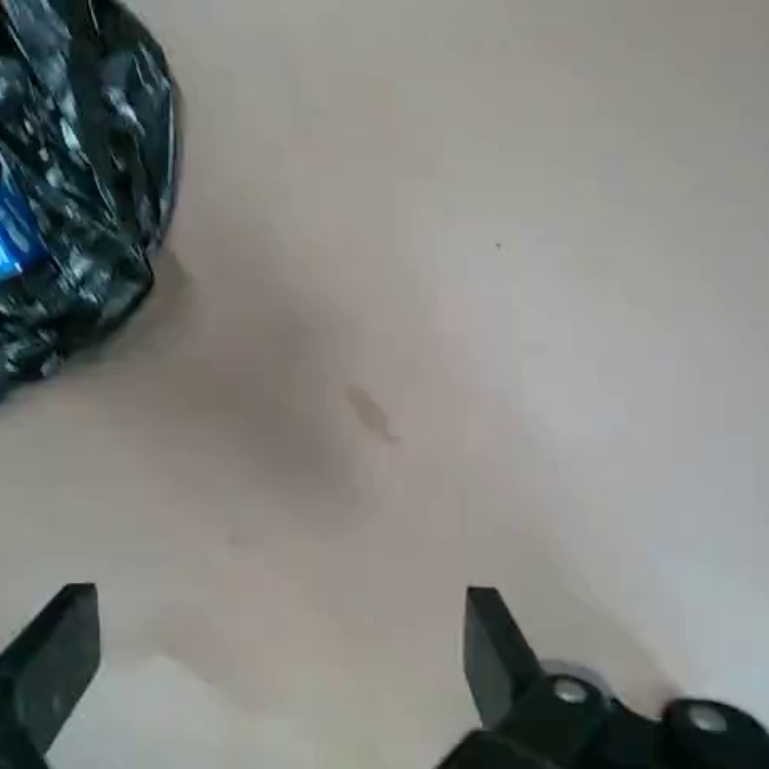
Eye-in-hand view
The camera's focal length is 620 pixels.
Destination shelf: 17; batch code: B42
Q: Tell me whether the jaws would still fall short of the black bag located at (45, 273) once pushed 64 cm along their axis.
A: No.
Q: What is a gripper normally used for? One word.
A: Grasping
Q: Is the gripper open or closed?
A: The gripper is open.
Q: how far left right up down to get on the black bag located at (45, 273)
In cm, please. No need to be exact.
A: Left 22 cm, up 10 cm.
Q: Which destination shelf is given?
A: The destination shelf is 17.
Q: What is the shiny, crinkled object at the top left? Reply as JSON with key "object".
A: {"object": "black plastic bag"}
